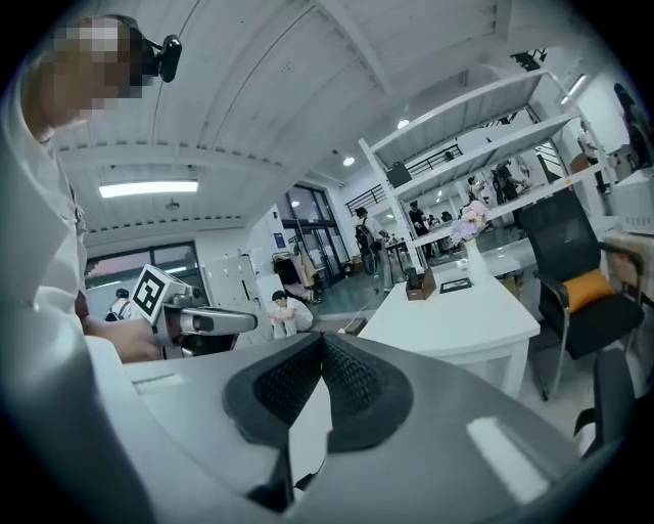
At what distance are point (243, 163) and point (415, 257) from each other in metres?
2.32

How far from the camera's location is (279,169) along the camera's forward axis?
2.29 m

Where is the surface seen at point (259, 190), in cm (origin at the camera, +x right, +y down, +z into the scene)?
(-124.7, -126.8, 276.2)

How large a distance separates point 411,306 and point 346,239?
222.03 inches

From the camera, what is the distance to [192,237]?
268.4cm

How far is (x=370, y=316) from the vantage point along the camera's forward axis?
6.788ft

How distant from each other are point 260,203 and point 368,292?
292.4 cm

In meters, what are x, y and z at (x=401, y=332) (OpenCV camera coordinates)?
(0.292, 0.285, 0.512)

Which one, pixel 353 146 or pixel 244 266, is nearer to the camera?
pixel 244 266

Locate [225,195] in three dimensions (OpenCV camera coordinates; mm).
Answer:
(-1803, -1107, 2478)

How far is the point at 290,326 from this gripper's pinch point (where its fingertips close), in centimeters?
228.3

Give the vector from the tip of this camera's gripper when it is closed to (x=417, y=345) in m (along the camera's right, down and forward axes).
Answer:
(0.302, 0.227, 0.295)

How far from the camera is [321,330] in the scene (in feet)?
7.31

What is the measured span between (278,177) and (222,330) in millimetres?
2830

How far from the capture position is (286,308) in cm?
225.7

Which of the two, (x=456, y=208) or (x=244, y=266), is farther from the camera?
(x=456, y=208)

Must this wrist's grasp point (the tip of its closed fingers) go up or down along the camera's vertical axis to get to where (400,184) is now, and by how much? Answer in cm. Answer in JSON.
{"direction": "up", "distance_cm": 60.7}

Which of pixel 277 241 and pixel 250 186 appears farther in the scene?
pixel 277 241

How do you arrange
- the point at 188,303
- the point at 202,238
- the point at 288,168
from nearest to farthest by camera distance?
the point at 188,303, the point at 288,168, the point at 202,238

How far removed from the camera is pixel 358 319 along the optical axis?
6.932ft

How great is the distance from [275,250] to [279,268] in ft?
1.83

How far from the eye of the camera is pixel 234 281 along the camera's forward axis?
8.821 feet

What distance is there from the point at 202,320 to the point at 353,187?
740.7cm

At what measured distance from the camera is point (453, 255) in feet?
9.57

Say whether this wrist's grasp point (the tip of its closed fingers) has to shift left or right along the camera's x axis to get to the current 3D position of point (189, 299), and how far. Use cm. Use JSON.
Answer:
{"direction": "left", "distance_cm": 21.8}

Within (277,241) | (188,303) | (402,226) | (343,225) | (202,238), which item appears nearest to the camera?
(188,303)

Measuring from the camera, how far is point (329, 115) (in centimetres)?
161.3
